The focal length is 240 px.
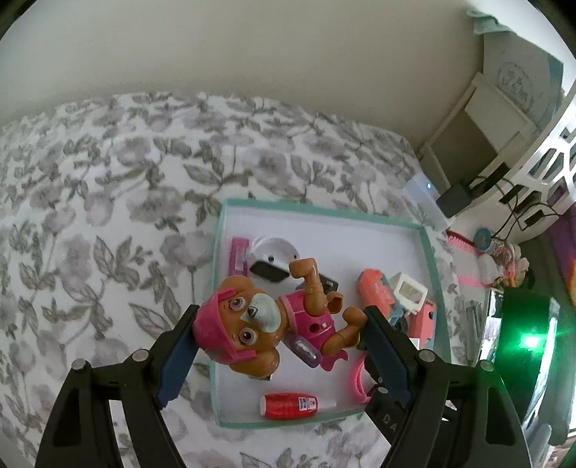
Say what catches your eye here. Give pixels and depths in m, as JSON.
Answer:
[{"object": "tray", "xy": [432, 267], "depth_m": 0.299}, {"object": "floral bedspread", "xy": [92, 213], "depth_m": 0.229}]

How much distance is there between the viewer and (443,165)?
1.822 feet

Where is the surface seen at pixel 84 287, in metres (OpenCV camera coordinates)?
(-0.233, 0.057, 0.188)

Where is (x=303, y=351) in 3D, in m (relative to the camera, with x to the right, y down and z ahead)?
(0.007, 0.052, 0.095)

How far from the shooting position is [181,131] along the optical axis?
330 mm

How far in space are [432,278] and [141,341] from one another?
15.02 inches

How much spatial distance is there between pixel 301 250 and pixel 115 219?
24.0 cm

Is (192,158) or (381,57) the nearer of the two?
(192,158)

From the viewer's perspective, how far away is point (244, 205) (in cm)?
26.6

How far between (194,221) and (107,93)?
1.526ft

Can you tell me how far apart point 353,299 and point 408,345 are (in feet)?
0.627

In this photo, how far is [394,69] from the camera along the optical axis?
1.278 ft

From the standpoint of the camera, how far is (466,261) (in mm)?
389

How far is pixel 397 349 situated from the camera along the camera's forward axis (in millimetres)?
78

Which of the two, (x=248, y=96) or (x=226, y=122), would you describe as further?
(x=248, y=96)

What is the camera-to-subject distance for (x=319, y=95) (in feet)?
1.515

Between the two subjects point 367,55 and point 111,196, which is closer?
point 111,196

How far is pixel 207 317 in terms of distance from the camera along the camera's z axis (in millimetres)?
86
